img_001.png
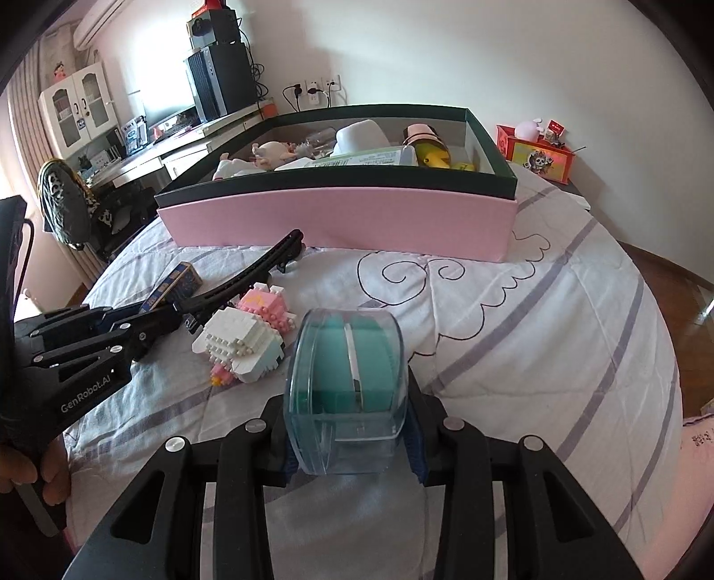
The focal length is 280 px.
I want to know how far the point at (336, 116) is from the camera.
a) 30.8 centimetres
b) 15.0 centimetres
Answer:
a
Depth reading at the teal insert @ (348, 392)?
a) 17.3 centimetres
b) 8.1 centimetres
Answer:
b
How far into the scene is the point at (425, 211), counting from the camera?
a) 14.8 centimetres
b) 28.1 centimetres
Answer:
a
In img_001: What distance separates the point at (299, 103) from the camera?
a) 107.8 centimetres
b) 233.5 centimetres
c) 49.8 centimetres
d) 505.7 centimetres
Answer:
a
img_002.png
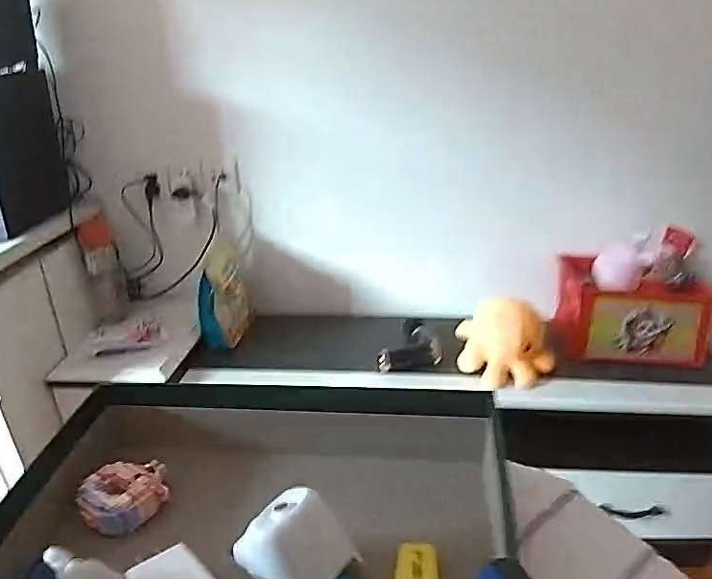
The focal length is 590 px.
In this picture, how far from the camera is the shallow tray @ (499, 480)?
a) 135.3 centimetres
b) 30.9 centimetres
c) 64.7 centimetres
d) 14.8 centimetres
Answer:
b
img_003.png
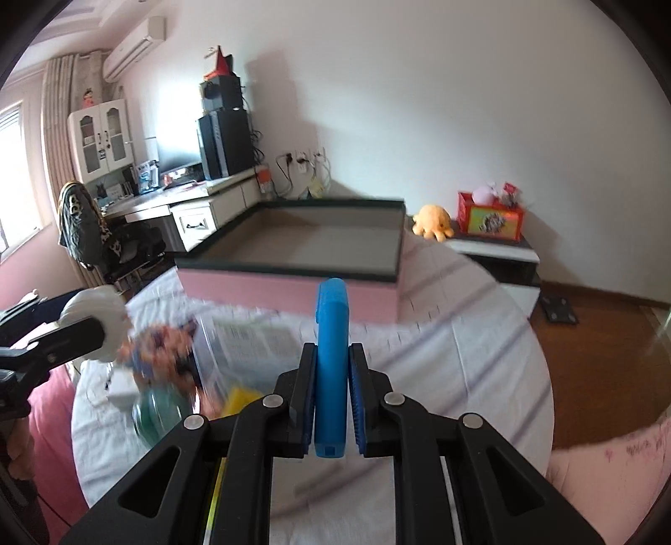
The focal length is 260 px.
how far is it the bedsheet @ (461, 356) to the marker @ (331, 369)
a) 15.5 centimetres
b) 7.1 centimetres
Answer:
a
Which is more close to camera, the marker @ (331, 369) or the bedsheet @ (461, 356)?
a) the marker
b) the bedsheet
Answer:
a
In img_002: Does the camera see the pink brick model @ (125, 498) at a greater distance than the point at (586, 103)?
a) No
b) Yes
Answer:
a
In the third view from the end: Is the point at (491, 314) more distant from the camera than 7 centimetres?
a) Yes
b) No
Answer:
a
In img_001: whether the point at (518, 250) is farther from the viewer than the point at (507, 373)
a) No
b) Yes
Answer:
b
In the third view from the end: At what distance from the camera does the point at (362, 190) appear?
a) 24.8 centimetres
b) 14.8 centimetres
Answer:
b
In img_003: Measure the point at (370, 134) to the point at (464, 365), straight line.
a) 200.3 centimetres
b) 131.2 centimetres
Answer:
b
